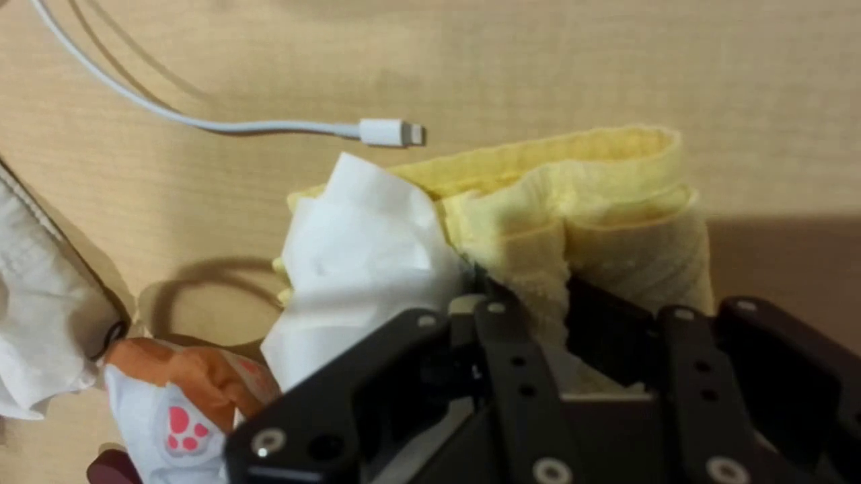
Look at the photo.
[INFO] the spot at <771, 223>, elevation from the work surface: 0.0 cm
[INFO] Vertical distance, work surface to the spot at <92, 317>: 1.6 cm
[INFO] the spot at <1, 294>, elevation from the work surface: 3.4 cm
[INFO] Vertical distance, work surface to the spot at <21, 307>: 3.4 cm
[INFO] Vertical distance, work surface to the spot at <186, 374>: 4.5 cm
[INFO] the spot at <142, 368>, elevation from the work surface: 4.2 cm
